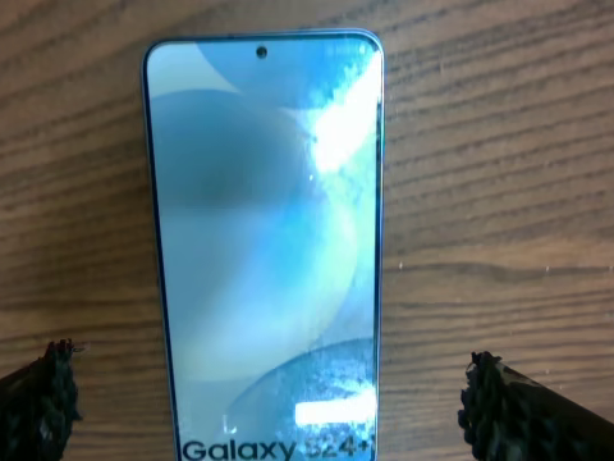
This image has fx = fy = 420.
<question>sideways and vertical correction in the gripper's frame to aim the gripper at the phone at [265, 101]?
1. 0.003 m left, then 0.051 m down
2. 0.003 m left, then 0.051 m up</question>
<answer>2.</answer>
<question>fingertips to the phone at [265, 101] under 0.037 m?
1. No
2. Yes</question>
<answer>1.</answer>
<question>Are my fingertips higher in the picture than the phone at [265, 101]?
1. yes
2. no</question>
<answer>2.</answer>
